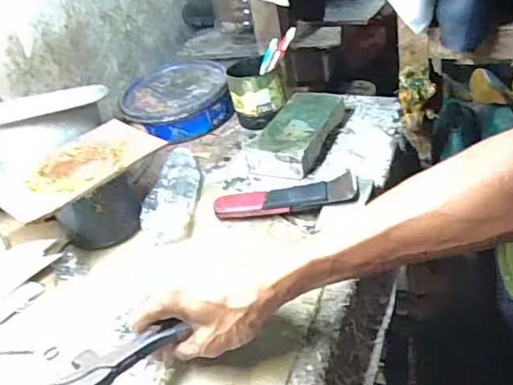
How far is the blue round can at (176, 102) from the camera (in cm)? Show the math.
Edges: (119, 103), (232, 103)
True size ≈ 19.6 cm
Size in pixels = 232 - 119 = 113 px
Focal length ≈ 520 px
Depth = focal length · true size / size in pixels = 520 · 19.6 / 113 = 90.2 cm
